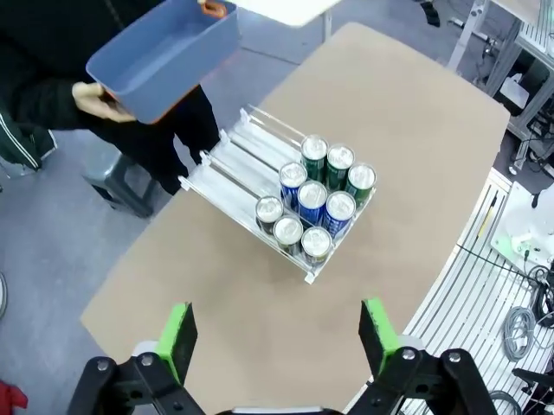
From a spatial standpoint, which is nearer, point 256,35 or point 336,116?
point 336,116

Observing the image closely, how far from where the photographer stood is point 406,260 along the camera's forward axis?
62.5 centimetres

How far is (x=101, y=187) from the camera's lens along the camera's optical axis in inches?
55.21

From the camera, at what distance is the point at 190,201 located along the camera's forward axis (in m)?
0.712

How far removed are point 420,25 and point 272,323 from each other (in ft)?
8.436

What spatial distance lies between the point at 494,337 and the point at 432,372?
821 millimetres

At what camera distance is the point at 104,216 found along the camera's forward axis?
67.72 inches

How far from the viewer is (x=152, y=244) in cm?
68.5

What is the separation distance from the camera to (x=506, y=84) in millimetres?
1485

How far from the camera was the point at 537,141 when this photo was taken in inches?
58.28

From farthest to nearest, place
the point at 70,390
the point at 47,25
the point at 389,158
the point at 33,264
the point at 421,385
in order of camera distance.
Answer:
the point at 33,264
the point at 70,390
the point at 389,158
the point at 47,25
the point at 421,385

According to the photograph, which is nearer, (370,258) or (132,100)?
(132,100)

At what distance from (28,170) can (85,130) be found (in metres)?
0.613

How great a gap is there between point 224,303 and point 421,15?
275.3 centimetres

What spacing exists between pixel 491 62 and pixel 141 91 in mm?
2633

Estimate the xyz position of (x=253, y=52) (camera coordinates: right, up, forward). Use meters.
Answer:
(-0.188, 1.164, 2.105)

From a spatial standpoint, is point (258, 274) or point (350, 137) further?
point (350, 137)

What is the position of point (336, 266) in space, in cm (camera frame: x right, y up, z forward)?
(12.0, -12.0, 63.5)

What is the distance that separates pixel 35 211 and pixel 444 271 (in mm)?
2446

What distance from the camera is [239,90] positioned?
1989 mm

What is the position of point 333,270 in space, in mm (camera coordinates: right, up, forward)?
(115, -127, 633)

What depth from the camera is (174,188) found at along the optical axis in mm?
1193

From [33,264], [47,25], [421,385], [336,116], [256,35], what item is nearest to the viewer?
[421,385]
